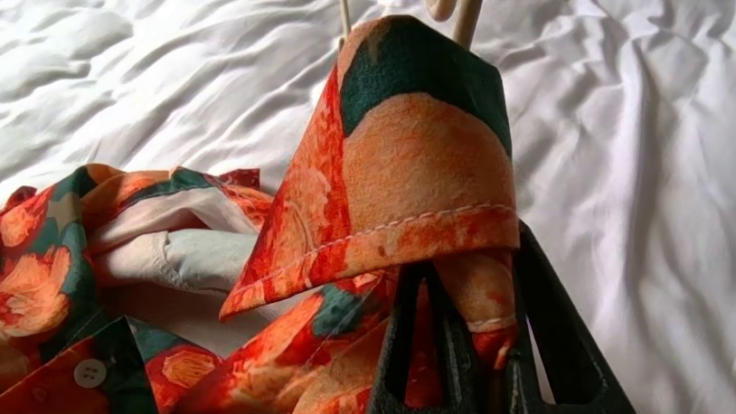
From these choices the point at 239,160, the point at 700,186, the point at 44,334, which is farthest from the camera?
the point at 239,160

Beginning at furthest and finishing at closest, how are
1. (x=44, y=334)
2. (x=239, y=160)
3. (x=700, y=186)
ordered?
1. (x=239, y=160)
2. (x=700, y=186)
3. (x=44, y=334)

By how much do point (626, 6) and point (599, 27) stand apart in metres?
0.03

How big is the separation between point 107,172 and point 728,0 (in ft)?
1.49

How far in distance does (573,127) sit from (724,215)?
0.11m

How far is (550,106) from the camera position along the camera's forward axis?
1.294ft

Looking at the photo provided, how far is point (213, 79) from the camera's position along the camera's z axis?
0.47 m

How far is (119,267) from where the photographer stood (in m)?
0.29

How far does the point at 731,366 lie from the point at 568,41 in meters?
0.27

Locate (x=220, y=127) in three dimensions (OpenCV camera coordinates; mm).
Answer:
(-103, -56, 431)

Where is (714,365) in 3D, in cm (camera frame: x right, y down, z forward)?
(16.8, 7.7, 26.3)

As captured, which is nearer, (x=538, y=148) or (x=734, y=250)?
(x=734, y=250)

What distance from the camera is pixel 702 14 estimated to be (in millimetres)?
429

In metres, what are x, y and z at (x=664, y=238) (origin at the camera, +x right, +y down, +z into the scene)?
(0.166, 0.017, 0.313)

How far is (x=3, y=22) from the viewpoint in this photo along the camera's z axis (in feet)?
1.82

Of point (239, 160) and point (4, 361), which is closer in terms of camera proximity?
point (4, 361)

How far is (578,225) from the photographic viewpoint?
1.079 ft

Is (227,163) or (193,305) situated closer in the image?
(193,305)

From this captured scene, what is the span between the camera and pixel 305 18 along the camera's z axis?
19.68 inches

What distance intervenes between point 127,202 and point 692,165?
322 mm

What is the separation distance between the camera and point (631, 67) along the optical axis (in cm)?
40.6

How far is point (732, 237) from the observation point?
0.30 m

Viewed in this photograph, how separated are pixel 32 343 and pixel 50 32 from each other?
0.36 metres
